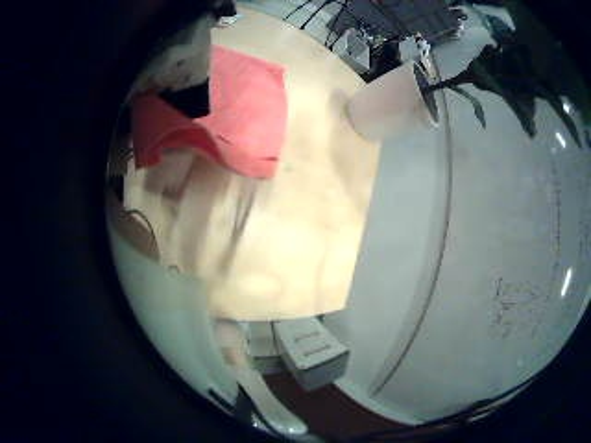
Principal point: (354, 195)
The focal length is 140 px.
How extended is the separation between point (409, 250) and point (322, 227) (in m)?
0.611

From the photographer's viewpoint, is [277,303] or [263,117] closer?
[263,117]

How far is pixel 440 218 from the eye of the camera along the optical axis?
0.664 meters

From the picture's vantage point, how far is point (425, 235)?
0.693 m

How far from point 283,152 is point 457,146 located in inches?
35.03

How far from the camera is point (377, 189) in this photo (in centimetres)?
101.3

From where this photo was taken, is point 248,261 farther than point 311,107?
No

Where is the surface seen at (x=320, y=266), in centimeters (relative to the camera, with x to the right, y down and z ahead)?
(-8.5, 17.9, 31.7)

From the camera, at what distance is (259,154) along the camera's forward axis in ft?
0.526

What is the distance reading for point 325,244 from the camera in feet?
1.077

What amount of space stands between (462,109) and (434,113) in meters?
0.716

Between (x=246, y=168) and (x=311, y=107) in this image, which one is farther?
(x=311, y=107)

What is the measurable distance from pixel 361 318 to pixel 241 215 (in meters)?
1.031

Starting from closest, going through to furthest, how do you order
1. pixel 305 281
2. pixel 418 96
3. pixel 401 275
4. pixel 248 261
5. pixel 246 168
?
pixel 246 168, pixel 248 261, pixel 418 96, pixel 305 281, pixel 401 275

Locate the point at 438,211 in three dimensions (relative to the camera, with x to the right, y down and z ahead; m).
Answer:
(0.458, 0.088, 0.681)

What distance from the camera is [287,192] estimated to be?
0.265m

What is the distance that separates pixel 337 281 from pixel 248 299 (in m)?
0.234

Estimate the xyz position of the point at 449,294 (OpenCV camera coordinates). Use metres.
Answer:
(0.466, 0.486, 0.494)

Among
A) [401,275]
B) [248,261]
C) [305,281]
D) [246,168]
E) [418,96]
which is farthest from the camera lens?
[401,275]

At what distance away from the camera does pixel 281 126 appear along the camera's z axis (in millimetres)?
188

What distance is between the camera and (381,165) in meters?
1.052

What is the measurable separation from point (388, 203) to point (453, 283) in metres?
0.604

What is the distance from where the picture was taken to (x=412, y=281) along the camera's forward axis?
0.654 metres
